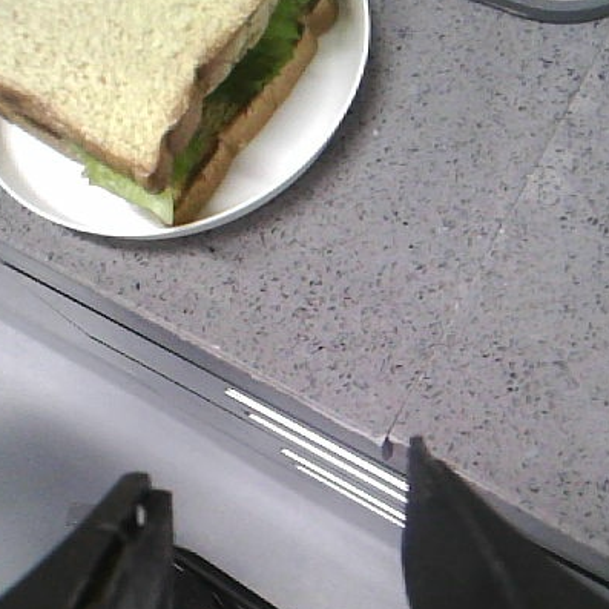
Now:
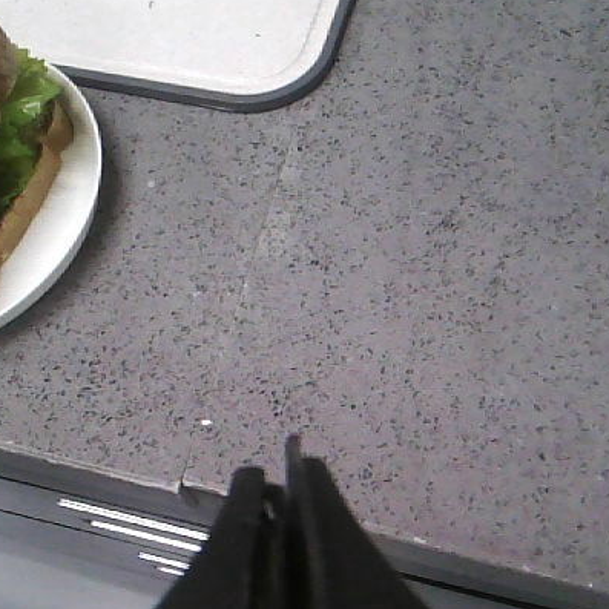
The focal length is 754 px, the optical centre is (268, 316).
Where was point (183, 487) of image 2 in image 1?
[387, 441]
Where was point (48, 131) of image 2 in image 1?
[313, 10]
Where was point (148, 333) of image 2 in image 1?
[378, 263]
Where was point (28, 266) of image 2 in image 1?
[264, 161]
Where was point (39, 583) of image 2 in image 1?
[176, 441]
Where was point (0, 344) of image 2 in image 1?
[221, 240]
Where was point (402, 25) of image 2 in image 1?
out of view
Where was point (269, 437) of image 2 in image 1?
[496, 414]
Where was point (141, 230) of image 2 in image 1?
[392, 143]
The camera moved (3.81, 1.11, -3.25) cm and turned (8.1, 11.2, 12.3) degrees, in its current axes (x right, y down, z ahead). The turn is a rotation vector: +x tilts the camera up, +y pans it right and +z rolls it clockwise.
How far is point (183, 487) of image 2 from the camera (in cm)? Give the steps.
Same point in image 1: (387, 441)
Lens distortion: small
Corrected for the turn = (387, 441) rotated by (-8.1, -11.2, -12.3) degrees = (277, 537)
Parallax in x = 277 − 183 = 94 px
Pixels from centre = 277 − 268 = 9 px
Depth = (focal length × move right − pixels from centre × move ahead) ÷ parallax = (754 × 3.81 − 9 × (-3.25)) ÷ 94 = (2872.74 − (-29.25)) ÷ 94 = 2901.99 ÷ 94 = 30.9 cm
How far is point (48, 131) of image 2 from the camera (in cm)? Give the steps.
Same point in image 1: (313, 10)
Lens distortion: small
Corrected for the turn = (313, 10) rotated by (-8.1, -11.2, -12.3) degrees = (114, 137)
Parallax in x = 114 − 48 = 66 px
Pixels from centre = 114 − 268 = -154 px
Depth = (focal length × move right − pixels from centre × move ahead) ÷ parallax = (754 × 3.81 − (-154) × (-3.25)) ÷ 66 = (2872.74 − 500.5) ÷ 66 = 2372.24 ÷ 66 = 35.9 cm
